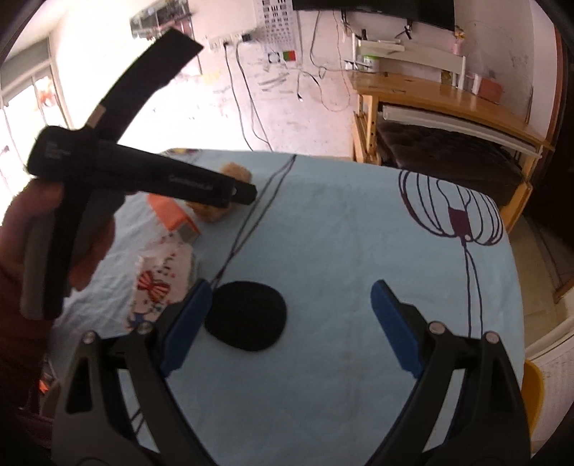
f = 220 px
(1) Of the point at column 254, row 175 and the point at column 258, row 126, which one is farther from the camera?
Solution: The farther one is the point at column 258, row 126.
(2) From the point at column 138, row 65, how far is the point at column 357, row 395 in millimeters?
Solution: They're about 225 millimetres apart.
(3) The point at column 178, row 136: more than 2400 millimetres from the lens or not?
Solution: no
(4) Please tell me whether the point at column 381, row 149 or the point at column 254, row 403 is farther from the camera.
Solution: The point at column 381, row 149.
